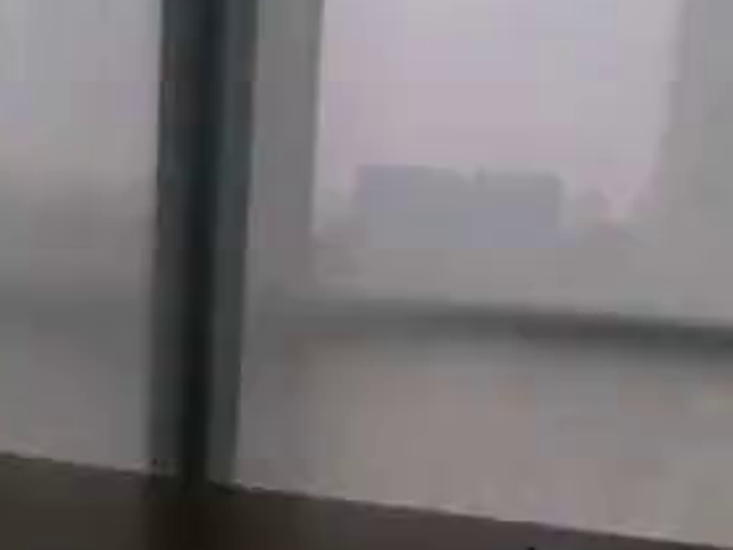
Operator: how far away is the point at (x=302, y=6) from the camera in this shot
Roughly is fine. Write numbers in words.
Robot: eight hundred seventy-one millimetres
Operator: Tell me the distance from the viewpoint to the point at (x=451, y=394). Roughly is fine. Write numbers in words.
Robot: eight hundred fifty-eight millimetres
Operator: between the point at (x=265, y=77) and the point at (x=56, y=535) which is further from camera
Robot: the point at (x=265, y=77)
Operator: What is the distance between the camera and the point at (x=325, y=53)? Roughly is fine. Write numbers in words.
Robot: eight hundred sixty-nine millimetres
